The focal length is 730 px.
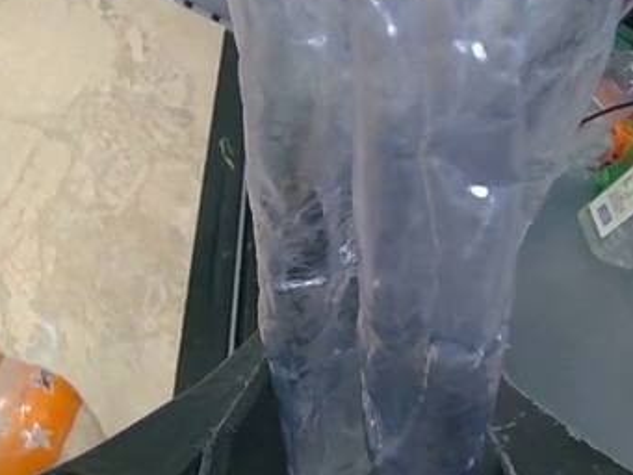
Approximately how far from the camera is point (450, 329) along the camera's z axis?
0.082m

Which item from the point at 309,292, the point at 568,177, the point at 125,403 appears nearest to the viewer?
the point at 309,292

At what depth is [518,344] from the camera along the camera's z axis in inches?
25.82

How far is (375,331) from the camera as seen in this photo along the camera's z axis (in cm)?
8.8

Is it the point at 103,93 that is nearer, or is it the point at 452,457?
the point at 452,457

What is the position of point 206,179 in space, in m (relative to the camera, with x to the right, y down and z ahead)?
(-0.084, -0.046, 0.585)

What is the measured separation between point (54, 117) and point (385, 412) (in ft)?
1.645

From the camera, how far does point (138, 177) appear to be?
0.549 m

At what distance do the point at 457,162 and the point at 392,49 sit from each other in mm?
13

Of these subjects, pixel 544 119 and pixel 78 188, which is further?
pixel 78 188

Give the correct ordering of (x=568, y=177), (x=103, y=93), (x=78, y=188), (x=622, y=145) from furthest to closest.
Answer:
(x=622, y=145) > (x=568, y=177) > (x=103, y=93) > (x=78, y=188)

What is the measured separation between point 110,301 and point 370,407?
0.406 meters

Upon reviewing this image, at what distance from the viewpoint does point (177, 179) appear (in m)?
0.568

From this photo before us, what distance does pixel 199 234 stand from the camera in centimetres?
54.8

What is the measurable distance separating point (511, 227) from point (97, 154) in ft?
1.642

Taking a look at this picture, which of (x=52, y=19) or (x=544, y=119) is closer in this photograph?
(x=544, y=119)

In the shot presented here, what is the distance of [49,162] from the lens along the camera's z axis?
51.7 centimetres

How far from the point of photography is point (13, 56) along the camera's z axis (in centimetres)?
55.6

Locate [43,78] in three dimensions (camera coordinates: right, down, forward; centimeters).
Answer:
(-19.9, -11.8, 55.8)

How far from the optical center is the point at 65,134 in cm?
53.9

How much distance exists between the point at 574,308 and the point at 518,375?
0.150 meters

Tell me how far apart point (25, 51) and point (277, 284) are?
0.532 meters

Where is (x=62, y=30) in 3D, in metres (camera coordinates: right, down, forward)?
(-0.201, -0.166, 0.600)
